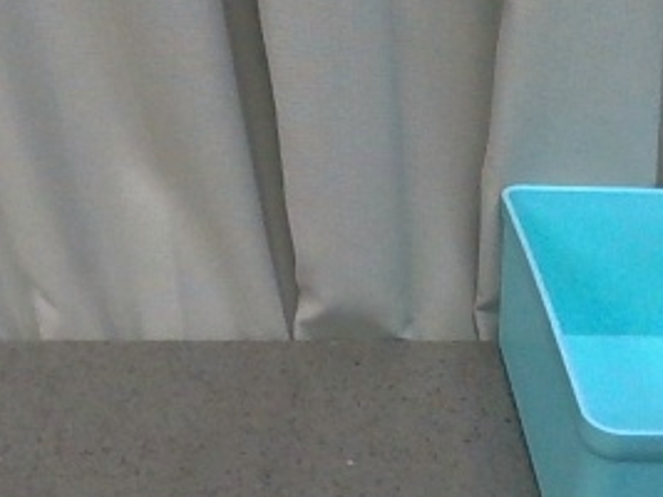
Input: Is it the surface at (294, 287) or the surface at (296, 460) that's farther from the camera?
Output: the surface at (294, 287)
Input: Looking at this photo, what's the depth of the surface at (152, 162)?
Output: 590 millimeters
Input: How far away from the viewer does the surface at (207, 413) sit?
Output: 564 millimeters
Input: From where this photo was taken, how far away is the surface at (115, 23)?
Output: 552 millimeters
Input: How far do you reckon the surface at (152, 162) is from the surface at (343, 291)?
Output: 136 millimeters
Input: How much distance separates the camera from the surface at (343, 291)?
Output: 606 millimeters
Input: Can you tell how far the surface at (448, 386) is from the camera?
Output: 593 millimeters
